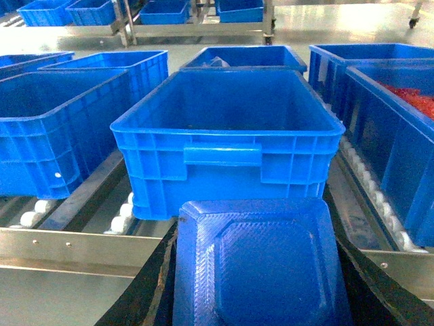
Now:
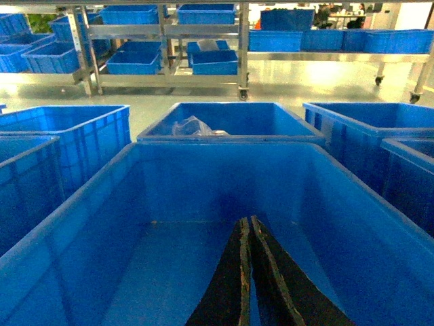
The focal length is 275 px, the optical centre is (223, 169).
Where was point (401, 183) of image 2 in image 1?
[351, 96]
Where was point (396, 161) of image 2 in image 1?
[352, 83]
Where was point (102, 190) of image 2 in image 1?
[163, 92]
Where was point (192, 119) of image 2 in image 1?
[216, 60]
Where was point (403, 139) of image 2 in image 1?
[361, 66]
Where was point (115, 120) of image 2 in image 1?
[158, 62]
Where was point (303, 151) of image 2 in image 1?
[287, 75]
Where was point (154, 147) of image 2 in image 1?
[190, 74]
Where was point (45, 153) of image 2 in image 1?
[121, 79]
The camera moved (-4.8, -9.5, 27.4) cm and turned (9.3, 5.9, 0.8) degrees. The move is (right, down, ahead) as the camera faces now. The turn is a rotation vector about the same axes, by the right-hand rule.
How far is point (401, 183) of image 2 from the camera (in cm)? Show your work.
Match in image 1: (351, 96)
Lens distortion: small
Corrected for the turn = (351, 96) rotated by (-9.3, -5.9, -0.8) degrees = (314, 143)
Shift in x = 314 - 401 = -87 px
Pixels from centre = 314 - 223 = 91 px
Depth = (focal length * move right - pixels from centre * move ahead) / shift = (275 * (-4.8) - 91 * 27.4) / (-87) = (-1320 - 2493.4) / (-87) = -3813.4 / (-87) = 43.8 cm
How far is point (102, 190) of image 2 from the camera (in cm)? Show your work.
Match in image 1: (163, 92)
Lens distortion: small
Corrected for the turn = (163, 92) rotated by (-9.3, -5.9, -0.8) degrees = (134, 138)
Shift in y = 138 - 190 = -52 px
Pixels from centre = 138 - 169 = -31 px
Depth = (focal length * move down - pixels from centre * move ahead) / shift = (275 * (-9.5) - (-31) * 27.4) / (-52) = (-2612.5 - (-849.4)) / (-52) = -1763.1 / (-52) = 33.9 cm
